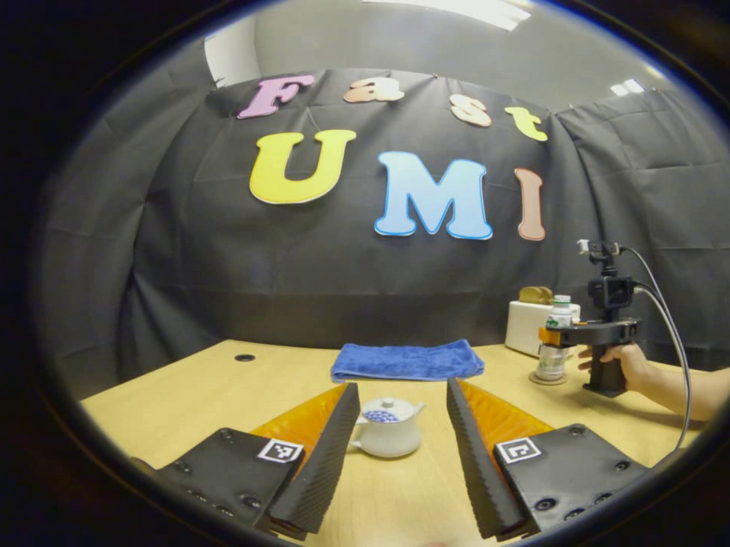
Work out how far the point at [404, 408] is from the camera's viewpoint. I need it in cm.

24.9 centimeters

Work out how far the point at [423, 318] is from the camera's viewpoint. I need it in cm.

70.8 centimeters

Work out how far the point at [367, 270] is from the camera's viewpoint. I need it in cm.

70.8 centimeters

